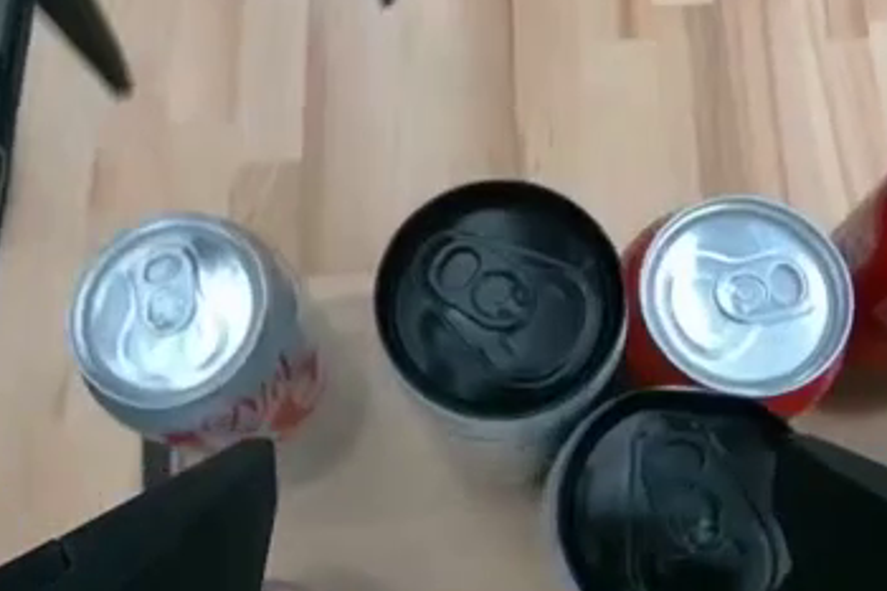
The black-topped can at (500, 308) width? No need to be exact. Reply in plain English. The real-world width of the black-topped can at (500, 308) is close to 57 mm.
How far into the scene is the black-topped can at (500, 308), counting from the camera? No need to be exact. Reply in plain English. The range from the camera to the black-topped can at (500, 308) is 179 mm.
